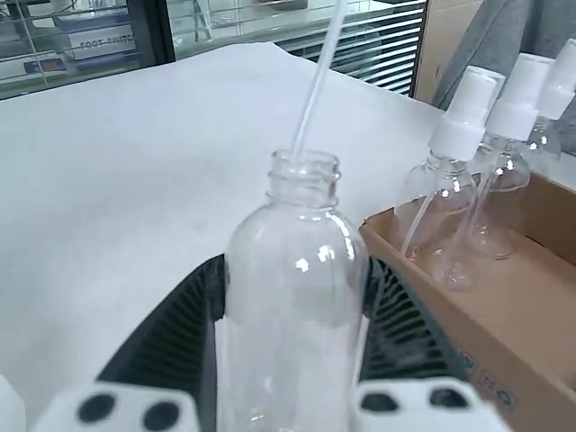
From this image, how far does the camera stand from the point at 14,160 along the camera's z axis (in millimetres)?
415

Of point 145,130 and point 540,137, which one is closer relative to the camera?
point 540,137

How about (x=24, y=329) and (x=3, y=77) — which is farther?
(x=3, y=77)

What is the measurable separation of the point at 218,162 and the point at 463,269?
26.0 cm

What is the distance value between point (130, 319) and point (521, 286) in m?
0.268

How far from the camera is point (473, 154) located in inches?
8.20

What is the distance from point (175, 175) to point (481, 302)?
0.961 ft

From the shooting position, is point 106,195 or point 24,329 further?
point 106,195

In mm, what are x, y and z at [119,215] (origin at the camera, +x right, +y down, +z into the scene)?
(-152, -1, 347)

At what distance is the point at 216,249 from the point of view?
0.316 m

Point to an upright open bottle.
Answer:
(292, 298)

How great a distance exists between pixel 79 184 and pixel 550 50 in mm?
495

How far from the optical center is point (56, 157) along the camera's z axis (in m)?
0.423

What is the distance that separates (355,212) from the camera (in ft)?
1.188

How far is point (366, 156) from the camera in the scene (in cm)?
44.7

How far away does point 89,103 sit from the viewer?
0.540 m

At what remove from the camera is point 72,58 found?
70.4 cm

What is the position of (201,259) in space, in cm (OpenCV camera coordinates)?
(-7.3, 3.3, 30.7)
